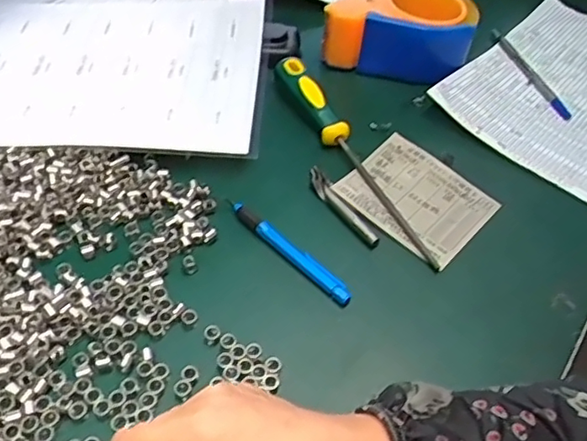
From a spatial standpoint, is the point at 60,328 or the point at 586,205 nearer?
the point at 60,328

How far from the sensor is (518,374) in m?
0.448

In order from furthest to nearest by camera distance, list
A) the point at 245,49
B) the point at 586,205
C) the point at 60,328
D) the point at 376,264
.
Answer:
1. the point at 245,49
2. the point at 586,205
3. the point at 376,264
4. the point at 60,328

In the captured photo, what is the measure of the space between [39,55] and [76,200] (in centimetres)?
19.0

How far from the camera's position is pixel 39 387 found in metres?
0.376

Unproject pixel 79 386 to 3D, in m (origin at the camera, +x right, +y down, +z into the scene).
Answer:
(-0.133, 0.103, 0.378)

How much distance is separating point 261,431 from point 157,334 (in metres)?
0.149

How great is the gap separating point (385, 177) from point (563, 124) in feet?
0.671

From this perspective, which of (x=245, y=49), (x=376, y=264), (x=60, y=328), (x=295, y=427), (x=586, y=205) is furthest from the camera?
(x=245, y=49)

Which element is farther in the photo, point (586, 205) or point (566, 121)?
point (566, 121)

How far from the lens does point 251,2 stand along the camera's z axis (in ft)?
2.038

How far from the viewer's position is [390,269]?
17.83 inches

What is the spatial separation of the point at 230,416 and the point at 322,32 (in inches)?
16.63

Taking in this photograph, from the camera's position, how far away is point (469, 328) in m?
0.447

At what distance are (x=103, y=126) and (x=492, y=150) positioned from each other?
13.40 inches

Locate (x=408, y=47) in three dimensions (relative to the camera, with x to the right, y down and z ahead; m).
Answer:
(0.115, -0.173, 0.609)

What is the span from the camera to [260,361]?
15.55 inches

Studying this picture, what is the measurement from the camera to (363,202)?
48.9 centimetres

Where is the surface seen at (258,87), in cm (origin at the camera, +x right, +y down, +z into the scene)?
(-3.2, -12.1, 55.5)

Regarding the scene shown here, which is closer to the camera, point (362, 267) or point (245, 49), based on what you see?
point (362, 267)

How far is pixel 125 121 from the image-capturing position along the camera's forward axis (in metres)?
0.516

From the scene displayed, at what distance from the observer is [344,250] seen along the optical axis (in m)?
0.473

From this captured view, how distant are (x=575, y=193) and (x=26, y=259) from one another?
44.4 cm
